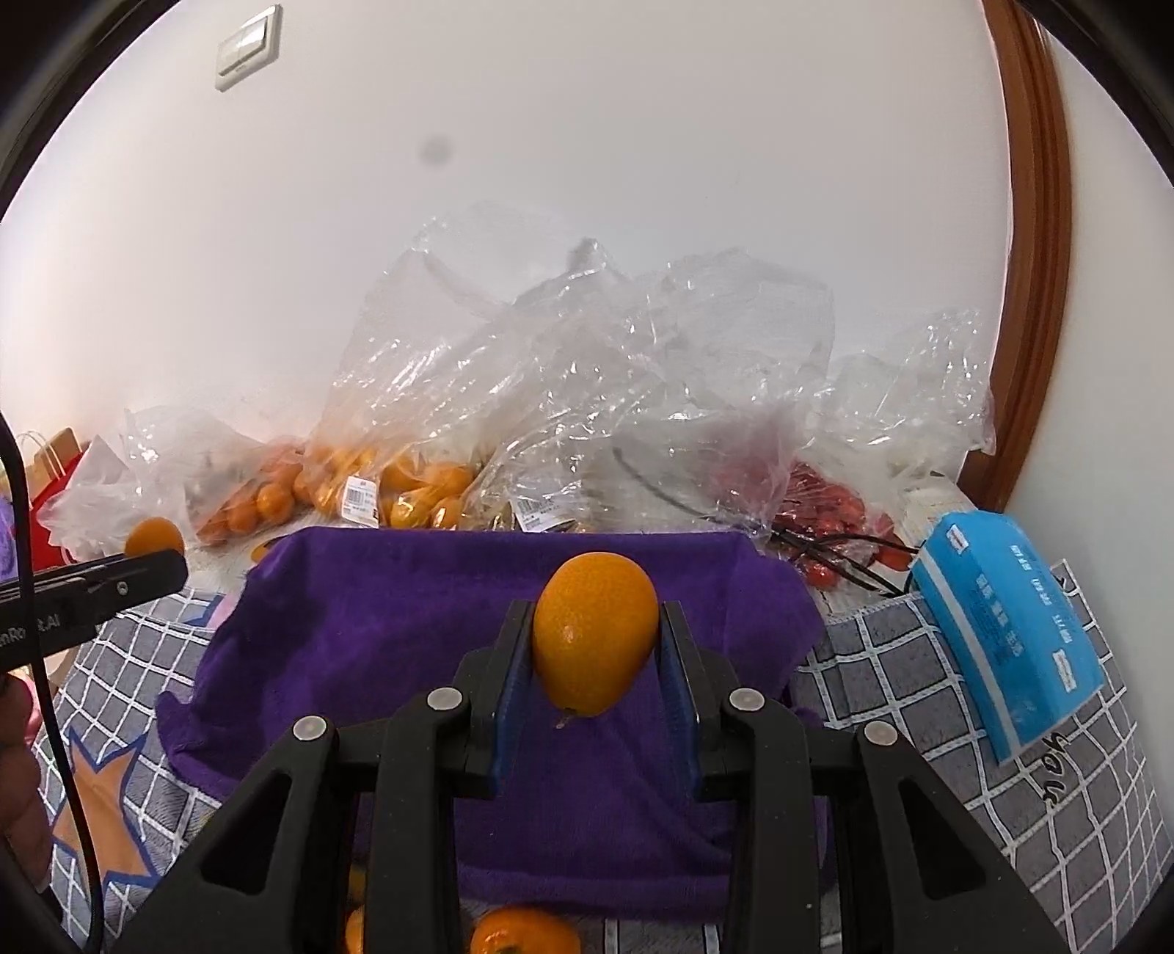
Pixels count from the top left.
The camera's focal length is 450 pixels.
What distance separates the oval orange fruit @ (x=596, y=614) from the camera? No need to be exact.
10 centimeters

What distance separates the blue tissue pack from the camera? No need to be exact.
20 centimeters

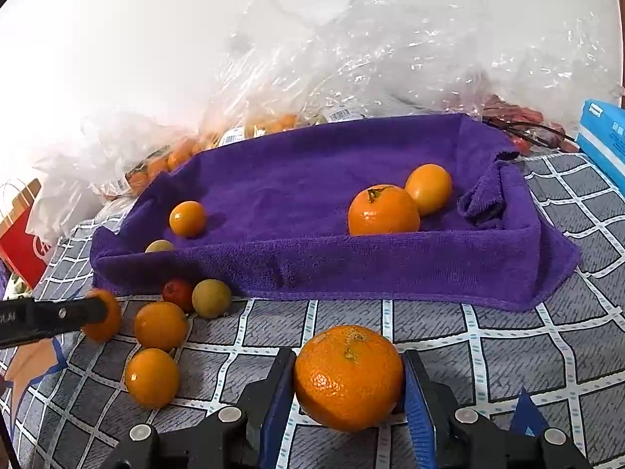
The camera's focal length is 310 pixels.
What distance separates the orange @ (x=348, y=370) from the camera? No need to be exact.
10 centimeters

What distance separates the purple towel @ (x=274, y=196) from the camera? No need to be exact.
27 centimeters

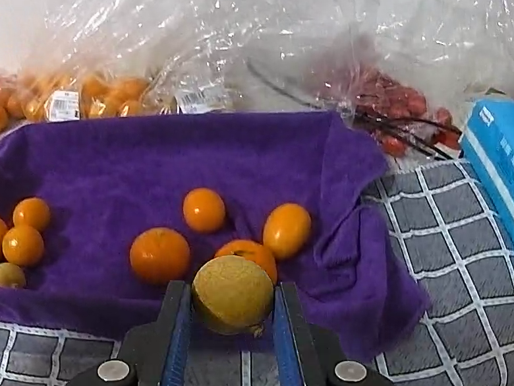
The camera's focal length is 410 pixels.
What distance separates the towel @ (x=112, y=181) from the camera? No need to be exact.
36 centimeters

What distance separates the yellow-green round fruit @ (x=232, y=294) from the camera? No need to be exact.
11 centimeters

